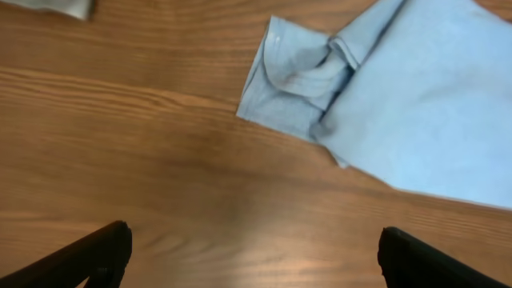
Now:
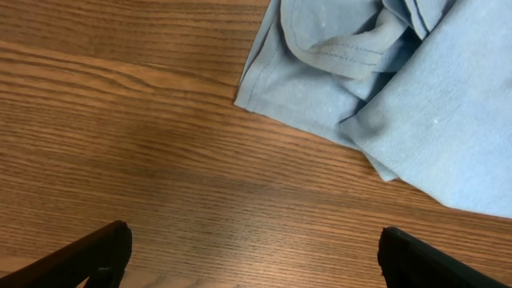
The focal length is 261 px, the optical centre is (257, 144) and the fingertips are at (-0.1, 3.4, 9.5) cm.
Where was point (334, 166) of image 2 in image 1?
[308, 158]
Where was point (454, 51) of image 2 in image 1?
[378, 77]
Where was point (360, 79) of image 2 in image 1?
[317, 97]
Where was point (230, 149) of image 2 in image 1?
[235, 147]
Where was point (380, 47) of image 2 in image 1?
[326, 76]
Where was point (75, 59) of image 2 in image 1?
[135, 89]
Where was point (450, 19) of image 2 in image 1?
[373, 57]
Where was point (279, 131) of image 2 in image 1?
[268, 134]
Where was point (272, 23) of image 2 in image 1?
[259, 62]
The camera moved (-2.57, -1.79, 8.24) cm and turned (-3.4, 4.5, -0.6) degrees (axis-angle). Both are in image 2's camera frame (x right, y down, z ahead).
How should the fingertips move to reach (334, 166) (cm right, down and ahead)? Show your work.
Same point in image 1: (308, 158)
Lens distortion: small
Corrected for the turn = (308, 158) rotated by (3.4, -4.5, 0.6) degrees = (287, 143)
Shift in x = 287 - 334 = -47 px
Pixels from centre = 287 - 257 = 30 px
Depth = (focal length * move right - pixels from centre * move ahead) / shift = (261 * (-2.57) - 30 * 8.24) / (-47) = (-670.77 - 247.2) / (-47) = -917.97 / (-47) = 19.5 cm
Right of the camera = (x - centre x) * depth / focal length = (334 - 257) * 19.5 / 261 = 5.8 cm
Down from the camera = (y - centre y) * depth / focal length = (166 - 144) * 19.5 / 261 = 1.6 cm
From the fingertips = (right, down, depth) - fingertips = (5.8, 1.6, 19.5) - (-0.1, 3.4, 9.5) = (5.9, -1.8, 10.0) cm
Between the fingers? no
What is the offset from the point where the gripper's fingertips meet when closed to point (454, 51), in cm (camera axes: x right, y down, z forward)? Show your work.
Same point in image 1: (378, 77)
Lens distortion: small
Corrected for the turn = (378, 77) rotated by (3.4, -4.5, 0.6) degrees = (356, 64)
Shift in x = 356 - 454 = -98 px
Pixels from centre = 356 - 257 = 99 px
Depth = (focal length * move right - pixels from centre * move ahead) / shift = (261 * (-2.57) - 99 * 8.24) / (-98) = (-670.77 - 815.76) / (-98) = -1486.53 / (-98) = 15.2 cm
Right of the camera: about 11.6 cm
Down from the camera: about -5.5 cm
From the fingertips = (right, down, depth) - fingertips = (11.6, -5.5, 15.2) - (-0.1, 3.4, 9.5) = (11.7, -8.9, 5.7) cm
Between the fingers? no
